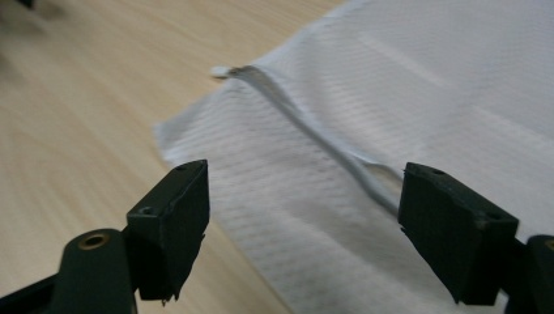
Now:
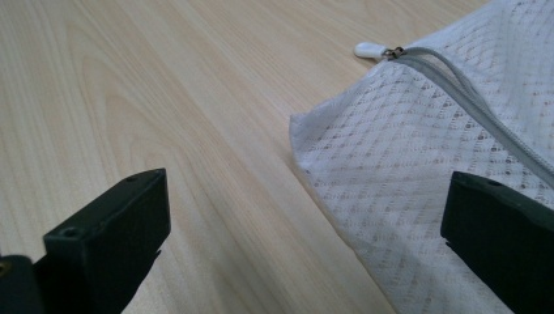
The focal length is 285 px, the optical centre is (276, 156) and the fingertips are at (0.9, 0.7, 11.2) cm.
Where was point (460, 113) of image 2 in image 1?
[275, 111]
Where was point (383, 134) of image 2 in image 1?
[223, 131]
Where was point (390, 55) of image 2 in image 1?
[232, 73]
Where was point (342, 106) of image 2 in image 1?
[193, 114]
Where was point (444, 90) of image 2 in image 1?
[265, 97]
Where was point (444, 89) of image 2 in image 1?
[265, 96]
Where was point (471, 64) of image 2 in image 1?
[286, 76]
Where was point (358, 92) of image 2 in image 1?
[207, 103]
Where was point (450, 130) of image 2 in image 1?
[268, 124]
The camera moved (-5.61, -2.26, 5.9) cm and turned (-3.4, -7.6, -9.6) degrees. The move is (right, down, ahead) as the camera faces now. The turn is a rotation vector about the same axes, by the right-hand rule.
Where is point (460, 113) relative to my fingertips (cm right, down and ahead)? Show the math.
In image 1: (275, 111)
Lens distortion: small
Without the rotation = (275, 111) rotated by (3.4, 7.6, 9.6) degrees = (322, 97)
Shift in x = 322 - 460 = -138 px
Pixels from centre = 322 - 276 = 46 px
Depth = (focal length * move right - pixels from centre * move ahead) / shift = (285 * (-5.61) - 46 * 5.9) / (-138) = (-1598.85 - 271.4) / (-138) = -1870.25 / (-138) = 13.6 cm
Right of the camera = (x - centre x) * depth / focal length = (460 - 276) * 13.6 / 285 = 8.8 cm
Down from the camera = (y - centre y) * depth / focal length = (113 - 156) * 13.6 / 285 = -2.1 cm
Offset = (right, down, depth) - fingertips = (8.8, -2.1, 13.6) - (0.9, 0.7, 11.2) = (7.9, -2.8, 2.4) cm
Is that point where the fingertips would close? no
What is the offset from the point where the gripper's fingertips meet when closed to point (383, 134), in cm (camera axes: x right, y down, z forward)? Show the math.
In image 1: (223, 131)
Lens distortion: small
Without the rotation = (223, 131) rotated by (3.4, 7.6, 9.6) degrees = (267, 109)
Shift in x = 267 - 383 = -116 px
Pixels from centre = 267 - 276 = -9 px
Depth = (focal length * move right - pixels from centre * move ahead) / shift = (285 * (-5.61) - (-9) * 5.9) / (-116) = (-1598.85 - (-53.1)) / (-116) = -1545.75 / (-116) = 13.3 cm
Right of the camera = (x - centre x) * depth / focal length = (383 - 276) * 13.3 / 285 = 5.0 cm
Down from the camera = (y - centre y) * depth / focal length = (134 - 156) * 13.3 / 285 = -1.0 cm
Offset = (right, down, depth) - fingertips = (5.0, -1.0, 13.3) - (0.9, 0.7, 11.2) = (4.1, -1.7, 2.1) cm
Is that point where the fingertips would close? no
